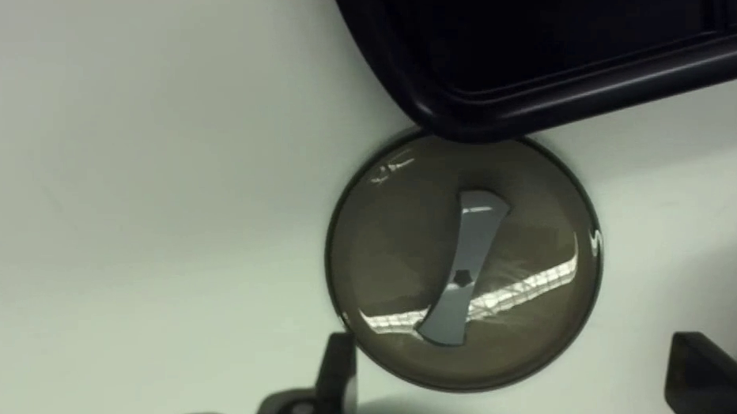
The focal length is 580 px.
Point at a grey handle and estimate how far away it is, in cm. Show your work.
Location: (471, 251)
Endpoints: (439, 344), (487, 191)
Span in pixels = √((487 - 439)² + (344 - 191)²) = 160 px
Physical span ≈ 6.8 cm
Depth = focal length × physical span / span in pixels = 580 × 6.8 / 160 = 24.6 cm
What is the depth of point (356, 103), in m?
0.23
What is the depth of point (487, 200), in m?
0.23
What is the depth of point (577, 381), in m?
0.26
